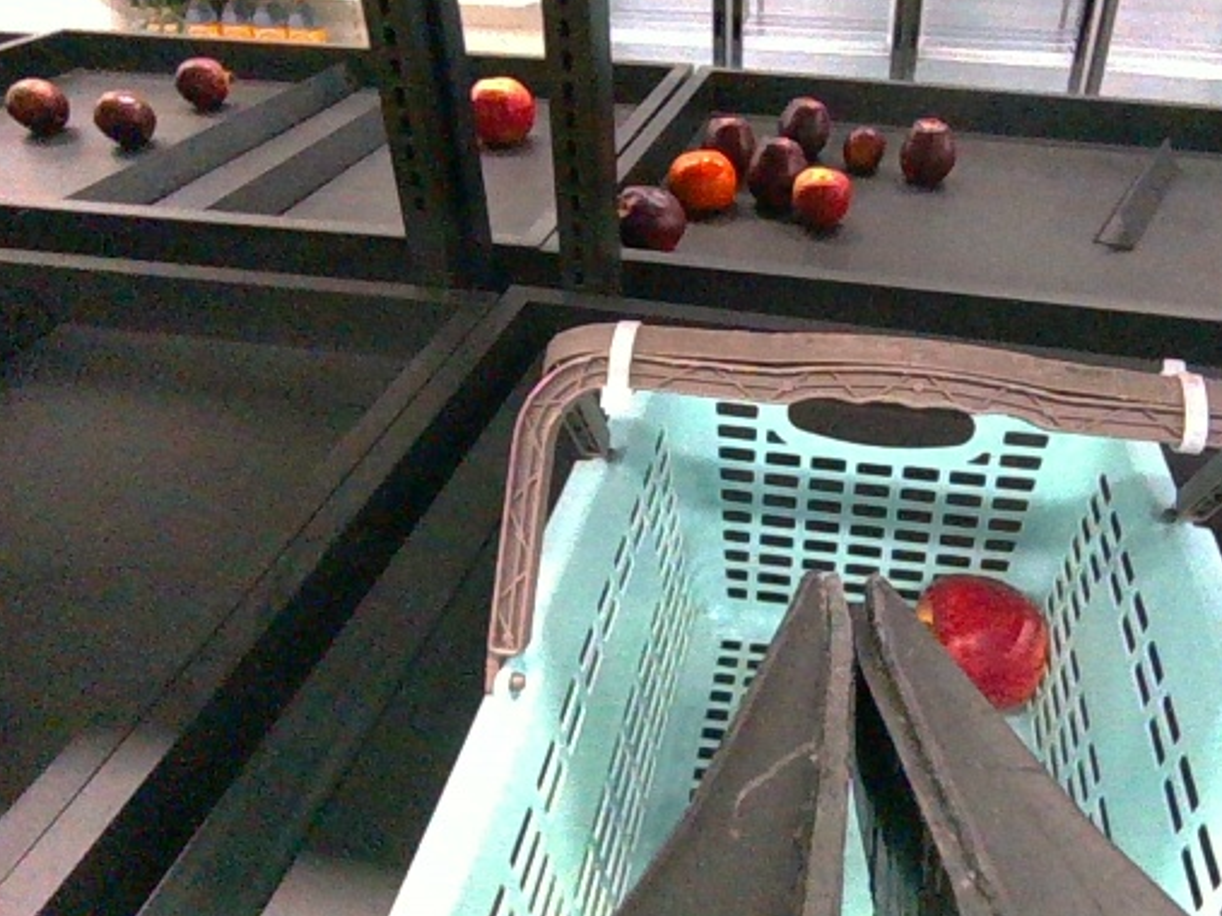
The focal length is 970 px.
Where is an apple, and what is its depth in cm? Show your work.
Position in the image: (989, 627)
Endpoints: (946, 577), (1040, 684)
Span in the image = sqrt((1040 - 946)^2 + (684 - 577)^2) = 142 px
True span ≈ 7.8 cm
Distance = focal length * true span / span in the image = 970 * 7.8 / 142 = 53.3 cm
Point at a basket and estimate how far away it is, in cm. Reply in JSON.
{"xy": [637, 606], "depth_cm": 49.5}
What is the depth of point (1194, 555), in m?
0.406
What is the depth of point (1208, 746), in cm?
35.4
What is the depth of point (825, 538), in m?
0.593
